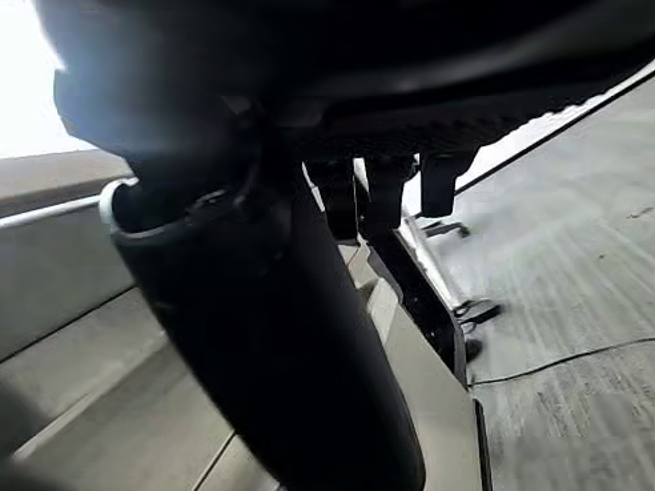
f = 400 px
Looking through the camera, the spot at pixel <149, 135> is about 5.5 cm away.
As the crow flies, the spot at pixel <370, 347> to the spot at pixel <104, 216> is 5.2 cm.
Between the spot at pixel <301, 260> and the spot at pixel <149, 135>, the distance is 2.9 cm.
